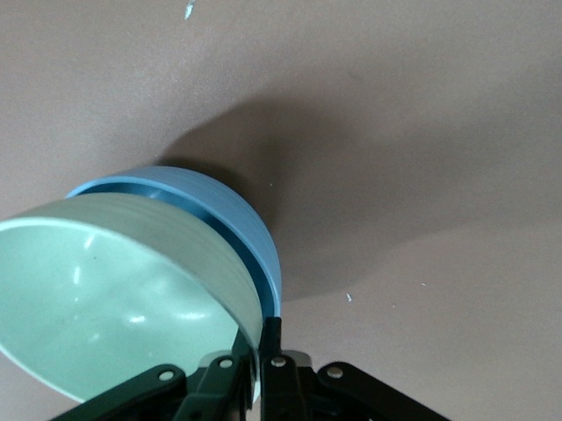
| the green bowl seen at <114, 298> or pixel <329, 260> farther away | pixel <329, 260> |
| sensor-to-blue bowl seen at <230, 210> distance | 16 cm |
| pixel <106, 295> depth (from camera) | 18 cm |
